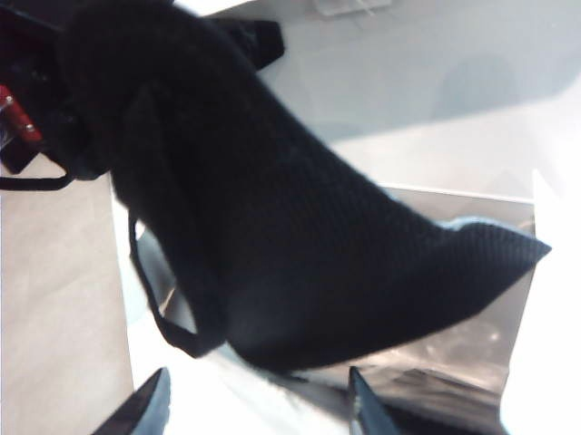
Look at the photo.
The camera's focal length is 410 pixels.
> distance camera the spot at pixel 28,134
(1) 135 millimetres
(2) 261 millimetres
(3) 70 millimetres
(1)
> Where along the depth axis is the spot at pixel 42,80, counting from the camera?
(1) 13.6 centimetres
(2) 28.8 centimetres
(1)
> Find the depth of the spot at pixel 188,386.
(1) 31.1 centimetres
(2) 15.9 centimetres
(1)
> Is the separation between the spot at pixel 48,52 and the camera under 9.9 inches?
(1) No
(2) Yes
(2)
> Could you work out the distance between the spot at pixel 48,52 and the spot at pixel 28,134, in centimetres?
2.8 centimetres
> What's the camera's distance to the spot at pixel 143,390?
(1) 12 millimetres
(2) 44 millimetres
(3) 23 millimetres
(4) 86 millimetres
(4)
